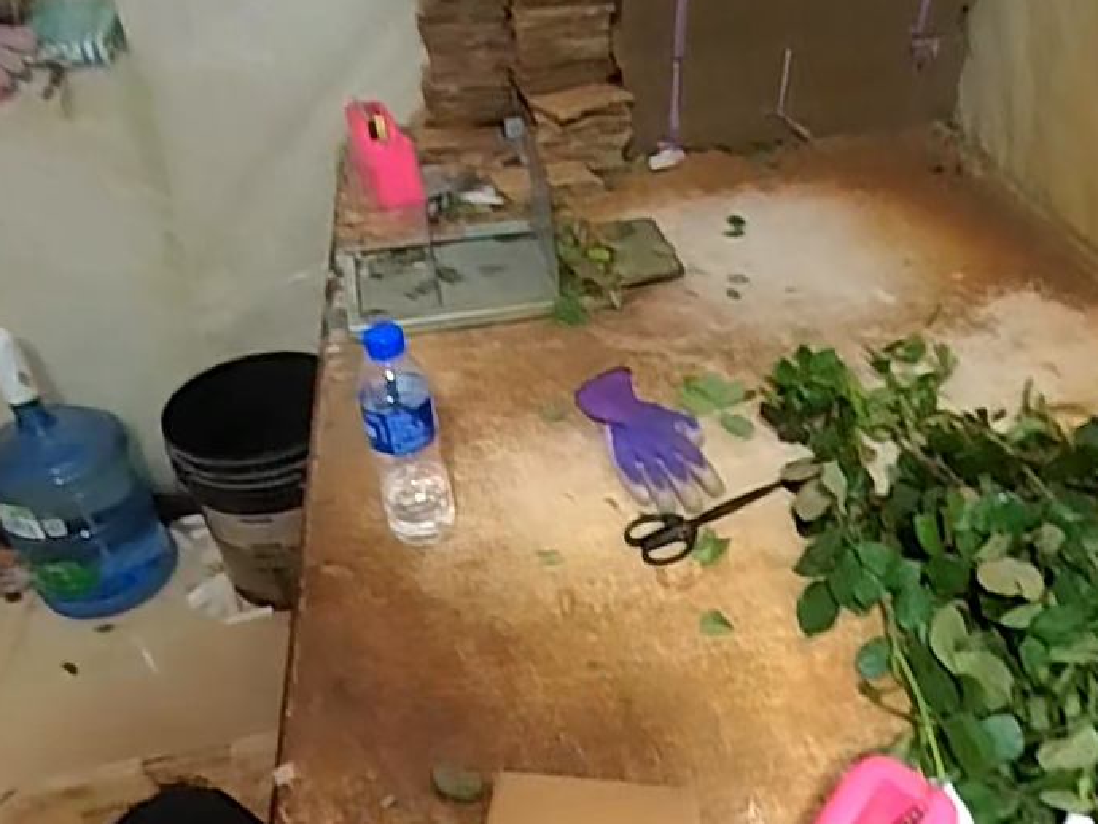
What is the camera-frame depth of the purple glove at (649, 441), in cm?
97.7
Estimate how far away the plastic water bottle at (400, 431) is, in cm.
84.7
